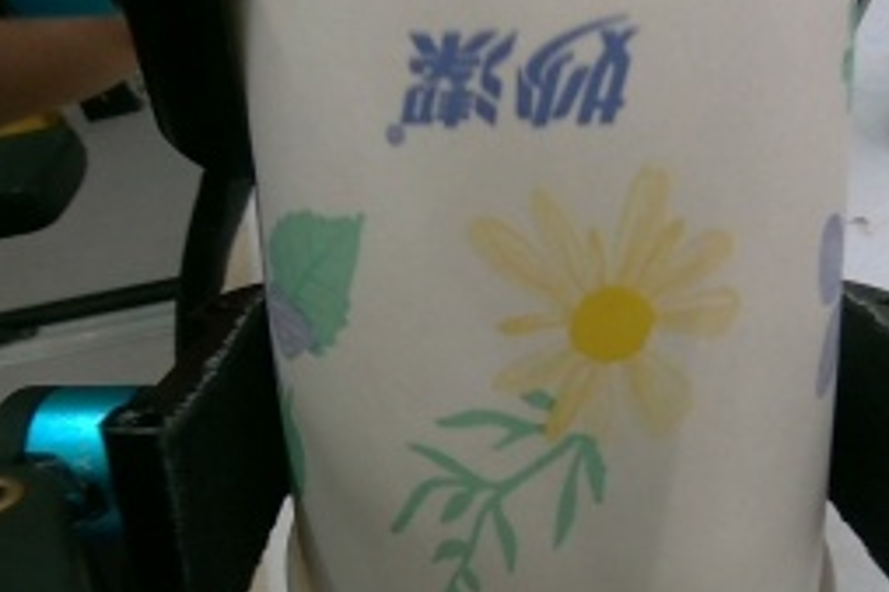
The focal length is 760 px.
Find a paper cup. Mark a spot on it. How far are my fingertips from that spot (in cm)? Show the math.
Where the fingertips would meet: pixel (546, 414), depth ~ 11.2 cm
Paper cup: pixel (551, 120), depth ~ 6.4 cm
Ahead = object depth - fingertip depth = 6.4 - 11.2 = -4.8 cm
Right of the fingertips ~ -0.3 cm
Down from the fingertips ~ -2.8 cm
Straight-line distance = sqrt(ahead**2 + right**2 + down**2) = sqrt((-4.8)**2 + (-0.3)**2 + (-2.8)**2) = 5.6 cm
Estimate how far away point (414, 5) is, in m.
0.06
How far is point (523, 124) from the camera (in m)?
0.07
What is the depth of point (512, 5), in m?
0.06
